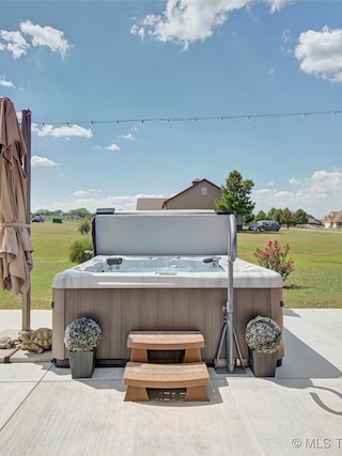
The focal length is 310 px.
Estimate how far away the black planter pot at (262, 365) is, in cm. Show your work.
Edge pixels: (249, 362), (277, 362)
Real span ≈ 26.4 cm
Span in pixels = 277 − 249 = 28 px
Distance = focal length × real span ÷ span in pixels = 310 × 26.4 ÷ 28 = 292.3 cm
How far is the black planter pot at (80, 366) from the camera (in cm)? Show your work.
Edge pixels: (82, 351), (82, 378)
Real span ≈ 26.0 cm
Span in pixels = 378 − 351 = 27 px
Distance = focal length × real span ÷ span in pixels = 310 × 26.0 ÷ 27 = 298.5 cm
